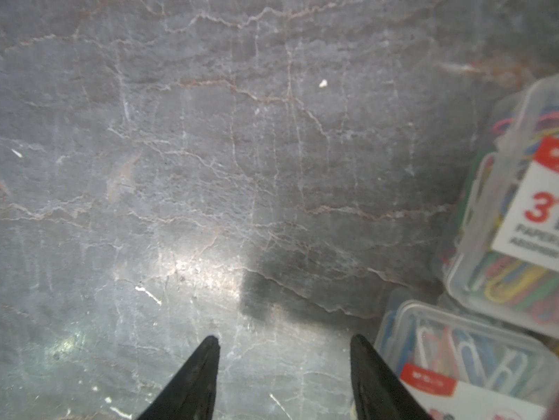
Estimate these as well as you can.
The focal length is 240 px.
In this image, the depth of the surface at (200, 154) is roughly 10.5 centimeters.
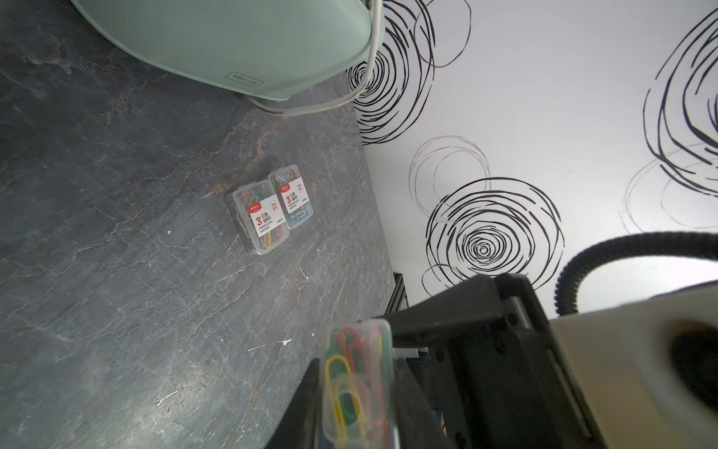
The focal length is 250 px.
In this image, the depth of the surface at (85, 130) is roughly 17.2 centimeters.
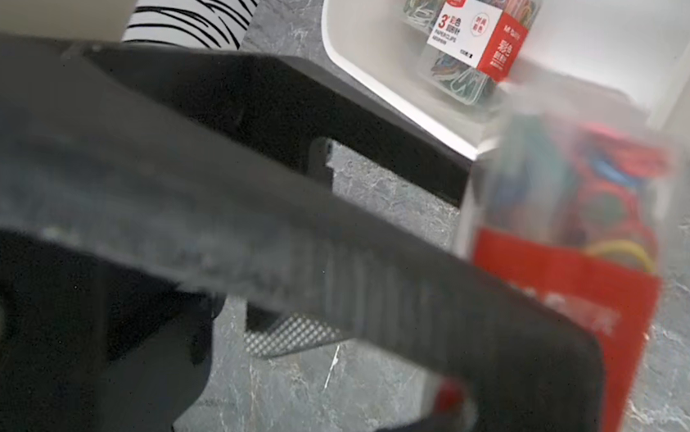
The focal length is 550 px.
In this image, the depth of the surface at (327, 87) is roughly 12.3 centimeters.
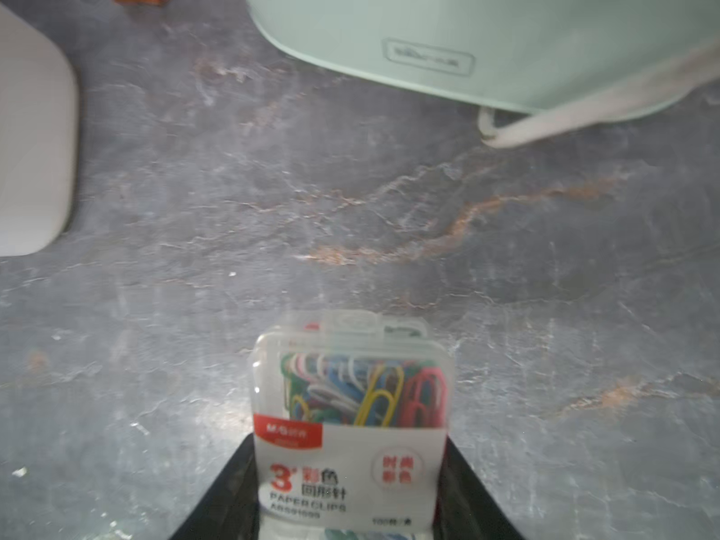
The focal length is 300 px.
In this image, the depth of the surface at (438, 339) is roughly 17.3 centimeters.
